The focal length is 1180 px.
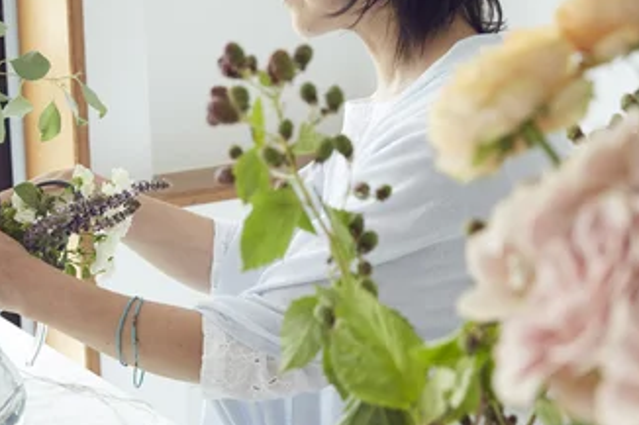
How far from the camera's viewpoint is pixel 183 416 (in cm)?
249

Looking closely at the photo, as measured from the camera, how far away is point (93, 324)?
1186 mm

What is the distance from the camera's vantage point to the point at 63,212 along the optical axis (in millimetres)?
1173

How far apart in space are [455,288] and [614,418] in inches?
35.6

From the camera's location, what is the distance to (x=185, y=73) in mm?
2550

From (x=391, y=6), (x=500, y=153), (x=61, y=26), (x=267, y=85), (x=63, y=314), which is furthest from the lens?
(x=61, y=26)

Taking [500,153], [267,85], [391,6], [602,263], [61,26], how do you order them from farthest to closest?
1. [61,26]
2. [391,6]
3. [267,85]
4. [500,153]
5. [602,263]

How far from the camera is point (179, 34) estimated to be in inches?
99.7

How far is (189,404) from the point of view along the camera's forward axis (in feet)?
8.21

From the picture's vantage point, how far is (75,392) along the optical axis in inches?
55.8

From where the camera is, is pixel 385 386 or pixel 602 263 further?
pixel 385 386

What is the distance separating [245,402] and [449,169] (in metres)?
0.98

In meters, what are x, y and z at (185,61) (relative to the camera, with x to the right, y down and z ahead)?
(-0.29, -0.33, 2.54)

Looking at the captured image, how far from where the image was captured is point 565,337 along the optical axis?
356 mm

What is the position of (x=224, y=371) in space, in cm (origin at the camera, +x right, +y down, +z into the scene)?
(-10, 16, 119)

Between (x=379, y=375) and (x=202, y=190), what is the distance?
1801 millimetres

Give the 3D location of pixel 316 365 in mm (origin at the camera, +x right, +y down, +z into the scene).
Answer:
(-3, 150, 1170)

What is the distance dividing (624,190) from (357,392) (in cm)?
22

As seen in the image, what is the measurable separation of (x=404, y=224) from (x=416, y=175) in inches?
2.0

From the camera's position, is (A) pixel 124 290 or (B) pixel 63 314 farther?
(A) pixel 124 290

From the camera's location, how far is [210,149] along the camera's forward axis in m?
2.63

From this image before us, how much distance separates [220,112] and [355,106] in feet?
3.31
